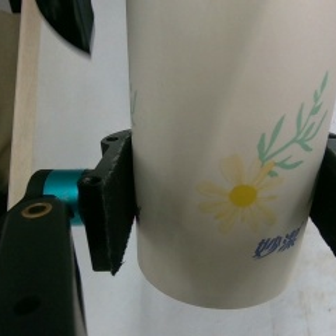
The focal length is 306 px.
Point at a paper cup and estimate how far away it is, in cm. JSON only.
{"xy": [227, 140], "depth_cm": 6.0}
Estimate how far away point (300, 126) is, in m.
0.063
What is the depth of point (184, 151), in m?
0.063
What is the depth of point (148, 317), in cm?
17.5
